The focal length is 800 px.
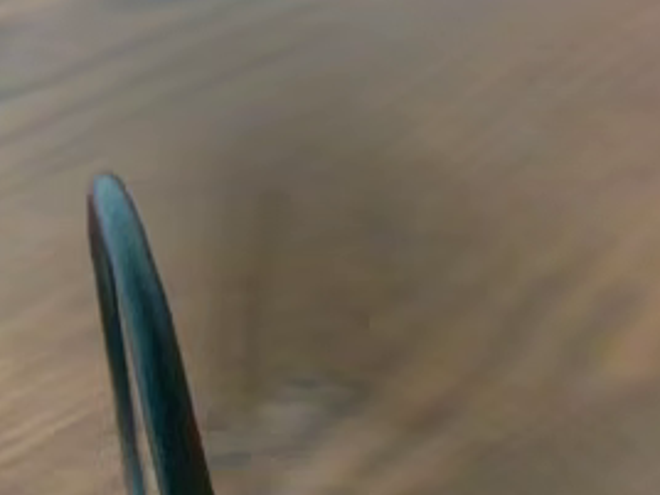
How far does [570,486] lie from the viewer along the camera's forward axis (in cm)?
27.8

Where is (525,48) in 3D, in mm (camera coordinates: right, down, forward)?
(80, -83, 361)

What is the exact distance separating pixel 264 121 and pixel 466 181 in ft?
0.29

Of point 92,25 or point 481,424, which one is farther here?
point 92,25

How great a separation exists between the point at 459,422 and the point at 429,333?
3.5 cm

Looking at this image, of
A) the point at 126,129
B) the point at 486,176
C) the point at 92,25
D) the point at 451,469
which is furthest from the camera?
the point at 92,25

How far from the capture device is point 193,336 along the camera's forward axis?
1.018ft

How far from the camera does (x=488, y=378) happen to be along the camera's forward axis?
0.972 feet

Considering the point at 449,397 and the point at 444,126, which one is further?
the point at 444,126

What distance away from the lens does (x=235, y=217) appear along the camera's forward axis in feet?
1.09

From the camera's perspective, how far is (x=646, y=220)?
321 mm

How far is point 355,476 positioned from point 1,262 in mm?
176

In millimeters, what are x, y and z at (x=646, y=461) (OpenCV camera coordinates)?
(104, 72, 280)

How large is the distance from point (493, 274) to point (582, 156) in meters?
0.06

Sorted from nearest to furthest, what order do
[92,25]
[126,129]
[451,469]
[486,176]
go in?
[451,469], [486,176], [126,129], [92,25]

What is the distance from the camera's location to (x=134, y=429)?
29.3cm

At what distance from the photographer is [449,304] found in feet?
1.02

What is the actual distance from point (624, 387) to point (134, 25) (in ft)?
0.87

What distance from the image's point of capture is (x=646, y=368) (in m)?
0.29

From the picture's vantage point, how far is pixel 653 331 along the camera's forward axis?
0.30 metres

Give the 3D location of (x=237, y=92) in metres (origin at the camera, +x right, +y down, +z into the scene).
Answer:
(-0.042, -0.069, 0.362)

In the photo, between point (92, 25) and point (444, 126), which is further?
point (92, 25)

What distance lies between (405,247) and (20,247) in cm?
16.3
